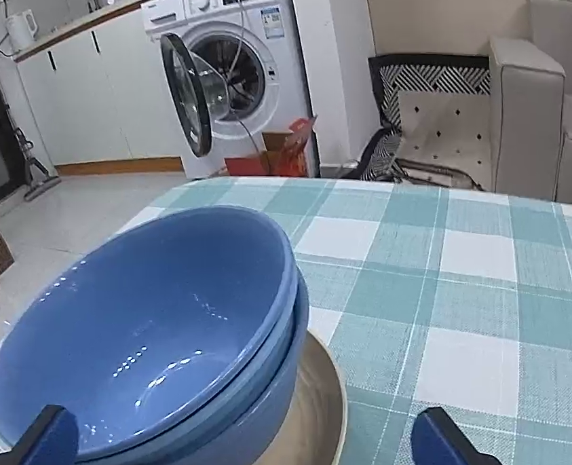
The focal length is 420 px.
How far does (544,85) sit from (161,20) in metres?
1.334

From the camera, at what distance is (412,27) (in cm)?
163.0

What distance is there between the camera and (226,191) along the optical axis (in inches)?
23.32

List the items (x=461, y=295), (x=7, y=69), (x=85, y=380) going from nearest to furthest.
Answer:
(x=85, y=380), (x=461, y=295), (x=7, y=69)

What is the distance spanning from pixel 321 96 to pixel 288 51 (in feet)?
0.655

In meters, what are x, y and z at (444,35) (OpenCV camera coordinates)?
(0.696, -0.876, 1.584)

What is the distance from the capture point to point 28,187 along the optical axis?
7.428 feet

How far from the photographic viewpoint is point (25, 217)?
1.962 m

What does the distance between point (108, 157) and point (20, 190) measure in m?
0.683

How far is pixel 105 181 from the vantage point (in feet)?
7.051

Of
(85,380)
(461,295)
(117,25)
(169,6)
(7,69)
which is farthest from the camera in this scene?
(7,69)

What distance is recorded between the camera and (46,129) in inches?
88.45

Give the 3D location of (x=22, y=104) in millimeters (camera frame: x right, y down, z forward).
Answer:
(-1595, -866, 2137)

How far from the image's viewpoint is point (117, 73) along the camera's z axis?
1.798 metres

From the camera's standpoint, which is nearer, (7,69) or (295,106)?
(295,106)

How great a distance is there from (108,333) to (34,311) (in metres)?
0.050

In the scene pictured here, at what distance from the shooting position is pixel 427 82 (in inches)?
67.42

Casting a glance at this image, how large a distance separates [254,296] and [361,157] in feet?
4.785

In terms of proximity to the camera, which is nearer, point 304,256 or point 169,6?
point 304,256

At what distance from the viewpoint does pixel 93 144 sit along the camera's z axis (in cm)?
215.3

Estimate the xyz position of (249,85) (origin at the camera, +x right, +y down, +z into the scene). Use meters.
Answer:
(-0.126, -0.555, 1.490)

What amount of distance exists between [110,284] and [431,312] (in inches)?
9.80
